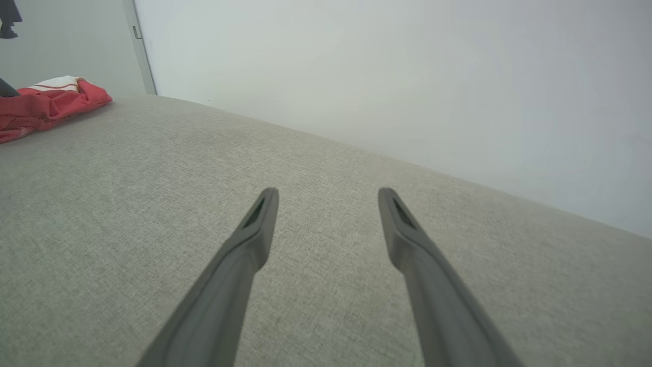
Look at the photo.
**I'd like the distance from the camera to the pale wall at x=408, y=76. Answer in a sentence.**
The distance between the lens and the pale wall at x=408, y=76 is 17.6 inches.

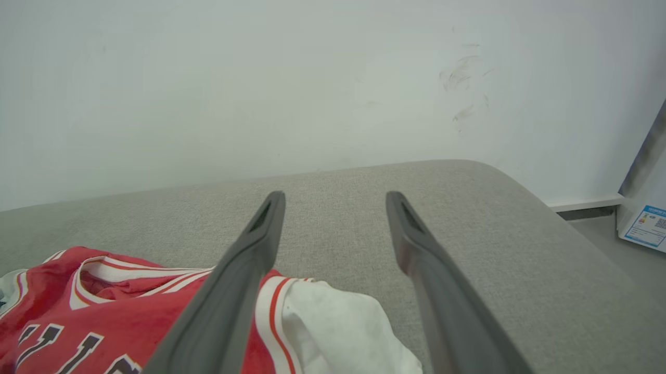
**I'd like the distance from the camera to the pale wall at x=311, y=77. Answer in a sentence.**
The distance between the lens and the pale wall at x=311, y=77 is 20.8 inches.

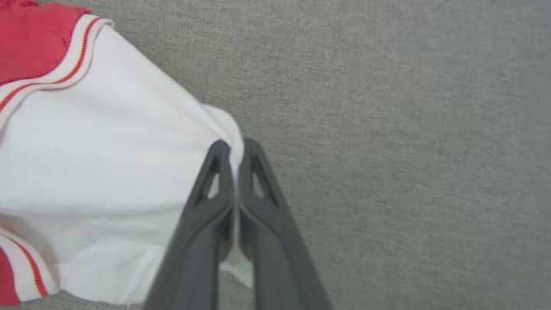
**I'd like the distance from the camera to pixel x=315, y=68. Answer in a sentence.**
The distance between the lens and pixel x=315, y=68 is 8.1 inches.

